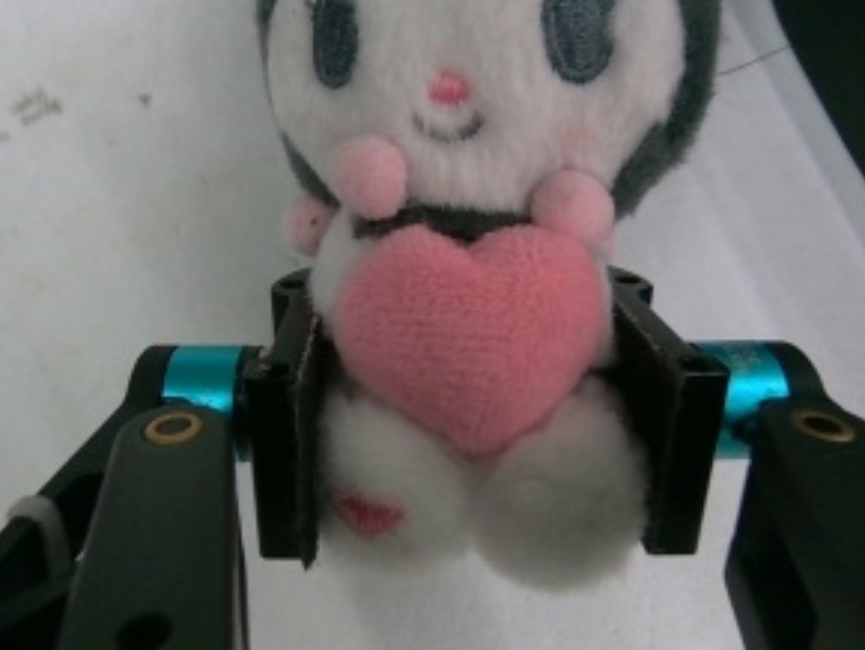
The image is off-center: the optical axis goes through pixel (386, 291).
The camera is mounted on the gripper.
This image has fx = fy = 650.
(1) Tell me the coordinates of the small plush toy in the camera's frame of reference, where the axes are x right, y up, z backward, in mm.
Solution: (11, 25, -70)
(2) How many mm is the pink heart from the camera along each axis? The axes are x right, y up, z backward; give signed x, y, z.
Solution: (9, -4, -71)
